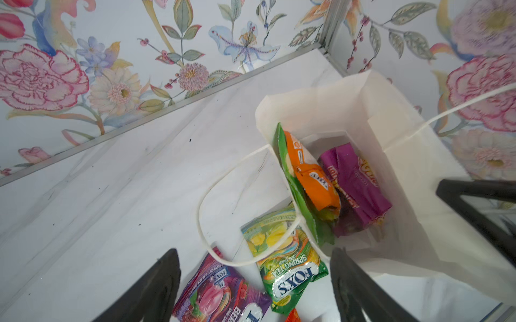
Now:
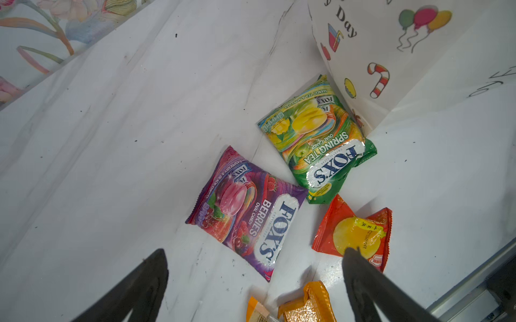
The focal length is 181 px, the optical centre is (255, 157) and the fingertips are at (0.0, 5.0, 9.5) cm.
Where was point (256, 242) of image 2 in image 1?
out of view
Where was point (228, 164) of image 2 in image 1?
[212, 266]
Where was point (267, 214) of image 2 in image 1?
[236, 321]
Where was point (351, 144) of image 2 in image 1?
[308, 265]
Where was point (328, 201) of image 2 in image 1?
[286, 313]
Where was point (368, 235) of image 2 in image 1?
out of view
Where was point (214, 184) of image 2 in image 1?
[198, 282]
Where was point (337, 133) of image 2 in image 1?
[299, 255]
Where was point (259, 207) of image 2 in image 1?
[231, 313]
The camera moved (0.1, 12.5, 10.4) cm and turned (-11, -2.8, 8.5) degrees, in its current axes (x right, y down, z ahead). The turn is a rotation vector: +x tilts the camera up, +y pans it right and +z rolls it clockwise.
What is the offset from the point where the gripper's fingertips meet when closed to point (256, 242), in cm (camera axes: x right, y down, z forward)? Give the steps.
Same point in image 1: out of view, so can't triangulate
Estimated depth ≈ 25.2 cm
Right of the camera ≈ 0.2 cm
Down from the camera ≈ 11.2 cm
From the fingertips = (right, down, depth) - fingertips = (0.2, 11.2, 25.2) - (0.0, 5.0, 9.5) = (0.2, 6.2, 15.7) cm
Is that point where the fingertips would close? no
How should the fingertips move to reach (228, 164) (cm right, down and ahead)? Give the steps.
Same point in image 1: (212, 266)
Lens distortion: small, but non-square pixels can throw off triangulation
Estimated depth ≈ 28.1 cm
Right of the camera = (x - centre x) × depth / focal length = (228 - 255) × 28.1 / 181 = -4.2 cm
Down from the camera = (y - centre y) × depth / focal length = (164 - 157) × 28.1 / 181 = 1.1 cm
From the fingertips = (right, down, depth) - fingertips = (-4.2, 1.1, 28.1) - (0.0, 5.0, 9.5) = (-4.2, -3.9, 18.6) cm
Is that point where the fingertips would close? no
